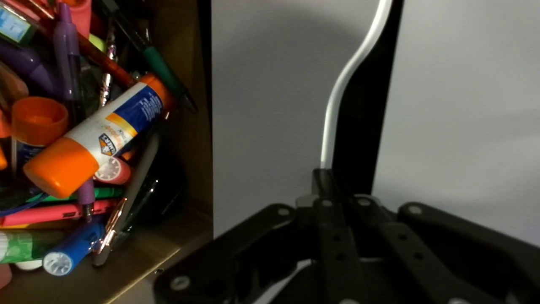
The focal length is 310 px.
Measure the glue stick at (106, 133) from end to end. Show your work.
Actual size ≈ 9.8 cm
Edge pixels: (38, 186), (165, 88)
Size in pixels = √((165 − 38)² + (186 − 88)²) = 160 px
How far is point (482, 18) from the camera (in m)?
0.140
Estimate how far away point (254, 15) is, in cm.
16.6
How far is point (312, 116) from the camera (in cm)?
16.8
